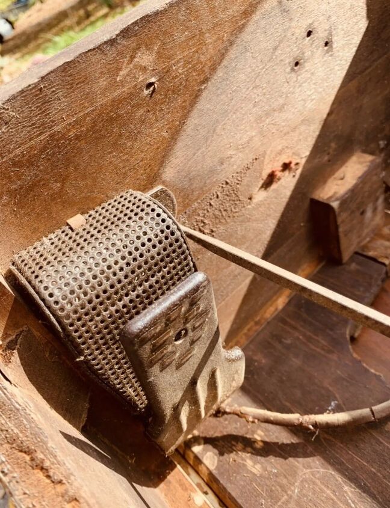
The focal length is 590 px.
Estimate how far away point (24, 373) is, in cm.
27.3
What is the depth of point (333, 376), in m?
0.40
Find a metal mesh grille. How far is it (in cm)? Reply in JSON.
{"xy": [106, 279], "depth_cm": 26.3}
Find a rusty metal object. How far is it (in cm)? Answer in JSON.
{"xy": [139, 302], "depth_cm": 27.3}
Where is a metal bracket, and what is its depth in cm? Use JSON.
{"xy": [182, 360], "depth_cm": 28.5}
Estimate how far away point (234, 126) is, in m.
0.35
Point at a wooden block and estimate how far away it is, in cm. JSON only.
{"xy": [349, 207], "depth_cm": 44.8}
